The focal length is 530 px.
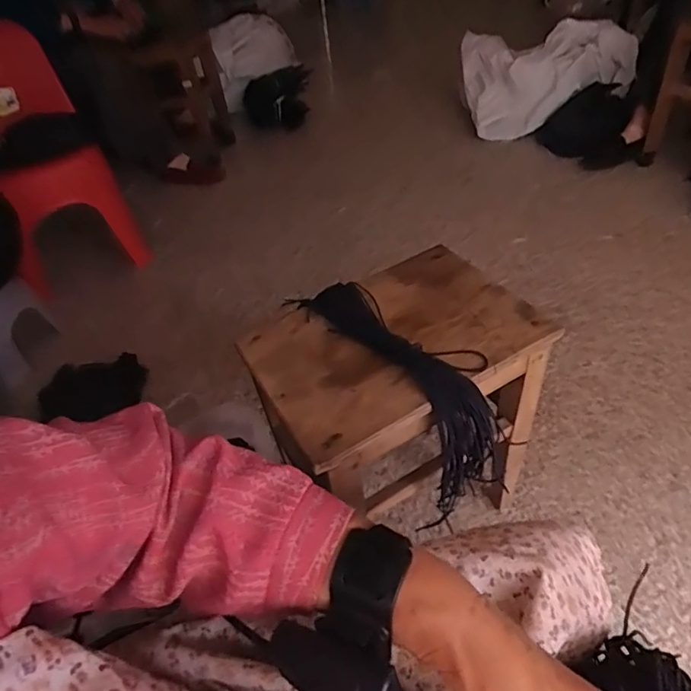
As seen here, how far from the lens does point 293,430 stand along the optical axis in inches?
21.53

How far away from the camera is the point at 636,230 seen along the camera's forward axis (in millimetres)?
1335

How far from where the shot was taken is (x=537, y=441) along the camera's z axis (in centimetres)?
95.3

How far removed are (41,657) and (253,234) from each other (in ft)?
4.388

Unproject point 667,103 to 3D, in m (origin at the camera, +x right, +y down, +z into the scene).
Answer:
(0.876, -0.660, 1.443)

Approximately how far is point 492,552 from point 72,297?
1.315m

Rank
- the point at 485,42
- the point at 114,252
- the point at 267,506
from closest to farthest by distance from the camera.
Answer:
the point at 267,506, the point at 114,252, the point at 485,42

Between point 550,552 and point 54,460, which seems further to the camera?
point 550,552

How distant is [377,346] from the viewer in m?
0.601

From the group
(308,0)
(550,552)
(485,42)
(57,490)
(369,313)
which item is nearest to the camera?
(57,490)

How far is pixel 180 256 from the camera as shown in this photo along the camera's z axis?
146.1 cm

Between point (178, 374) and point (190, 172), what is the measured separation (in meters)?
0.598

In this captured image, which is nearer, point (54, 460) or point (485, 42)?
point (54, 460)

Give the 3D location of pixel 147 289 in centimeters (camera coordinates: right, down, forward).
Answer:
(-53.6, -15.1, 143.1)

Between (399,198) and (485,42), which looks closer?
(399,198)

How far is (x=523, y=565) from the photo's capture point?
1.179 ft

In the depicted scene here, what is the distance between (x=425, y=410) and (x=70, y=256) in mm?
1130

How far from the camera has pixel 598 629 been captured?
377mm

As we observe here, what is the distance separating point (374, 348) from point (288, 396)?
0.111 meters

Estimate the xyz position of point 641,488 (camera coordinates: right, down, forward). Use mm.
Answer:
(492, 238, 880)

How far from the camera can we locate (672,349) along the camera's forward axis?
3.526ft

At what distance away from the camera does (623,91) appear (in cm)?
161.8

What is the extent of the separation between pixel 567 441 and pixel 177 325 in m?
1.041
